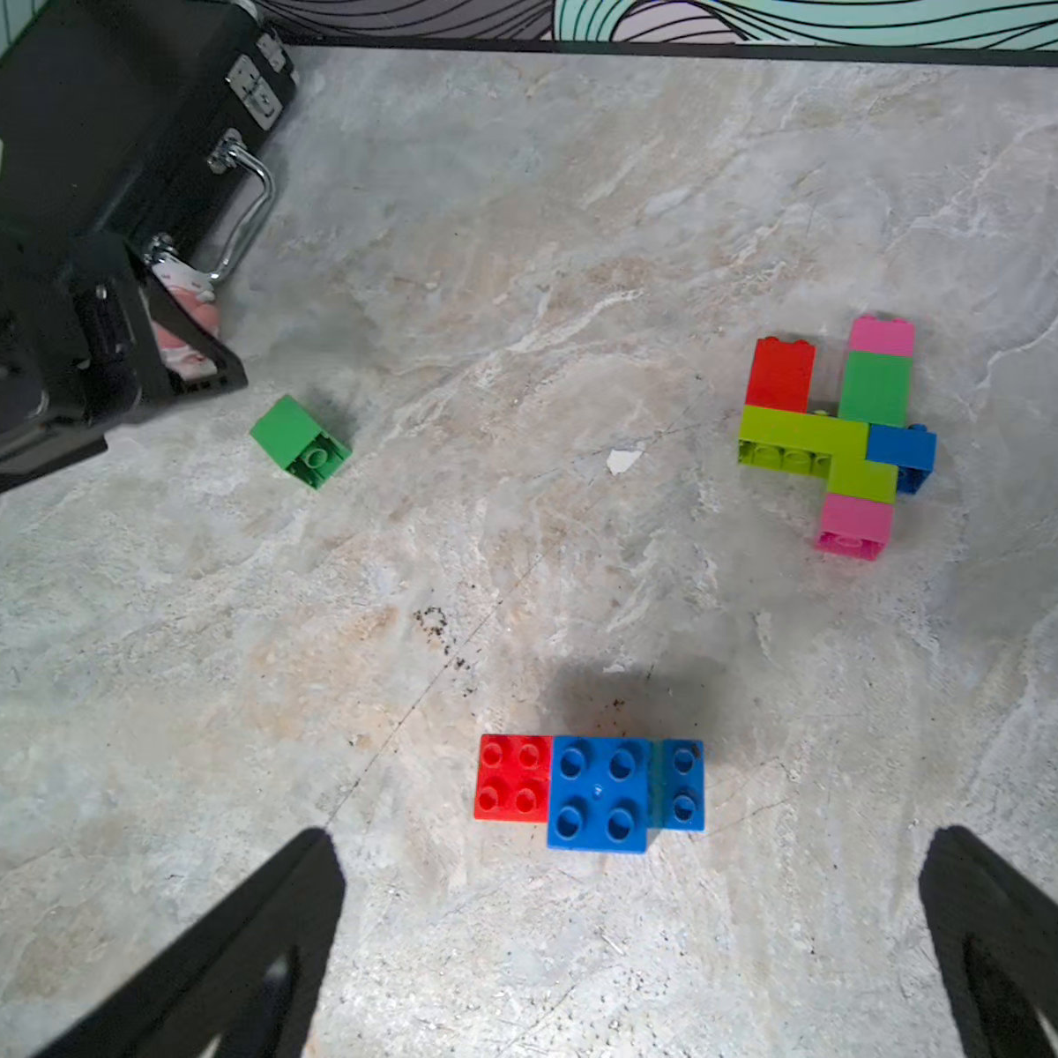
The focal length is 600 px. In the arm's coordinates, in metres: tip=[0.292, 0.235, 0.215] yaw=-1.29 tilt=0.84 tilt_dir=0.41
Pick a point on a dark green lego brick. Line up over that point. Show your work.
Dark green lego brick: pixel (875, 376)
Going straight down, the gripper lands at: (676, 806)
Error right in the picture ~ 0.111 m
Error up in the picture ~ 0.197 m
Picture right, in the arm's axes = (cos(yaw), sin(yaw)) = (cos(-1.29), sin(-1.29)) = (0.277, -0.961)
Picture up, in the arm's axes = (-sin(yaw), cos(yaw)) = (0.961, 0.277)
Move = error right * picture right + error up * picture up = 0.111 * (0.277, -0.961) + 0.197 * (0.961, 0.277) = (0.220, -0.052) m
Target = tip + move = (0.292, 0.235) + (0.220, -0.052) = (0.512, 0.183) m
Distance to move = sqrt(0.220**2 + (-0.052)**2) = 0.226 m
Lined up to begin with (within 0.02 m)? 0.226 >= 0.02, so no
